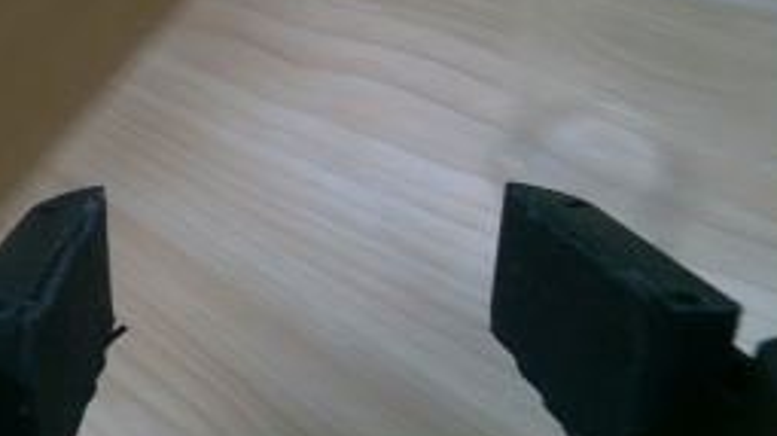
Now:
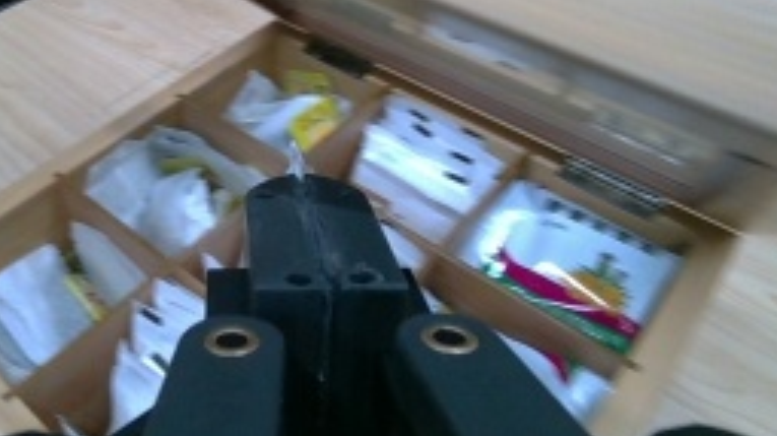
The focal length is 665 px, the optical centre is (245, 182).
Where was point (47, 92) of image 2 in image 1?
out of view
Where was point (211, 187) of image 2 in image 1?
out of view
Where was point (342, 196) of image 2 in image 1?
out of view
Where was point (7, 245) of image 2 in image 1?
out of view
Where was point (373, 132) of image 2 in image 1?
out of view
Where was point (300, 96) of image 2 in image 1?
out of view
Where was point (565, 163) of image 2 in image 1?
out of view
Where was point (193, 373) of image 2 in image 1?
on the gripper
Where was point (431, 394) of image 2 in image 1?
on the gripper
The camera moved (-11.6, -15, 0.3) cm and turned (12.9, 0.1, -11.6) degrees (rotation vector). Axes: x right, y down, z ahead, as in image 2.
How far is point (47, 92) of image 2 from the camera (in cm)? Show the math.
Same point in image 1: out of view, so can't triangulate
Depth ≈ 43.2 cm
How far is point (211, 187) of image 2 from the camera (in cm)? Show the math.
Same point in image 1: out of view, so can't triangulate
Depth ≈ 27.7 cm
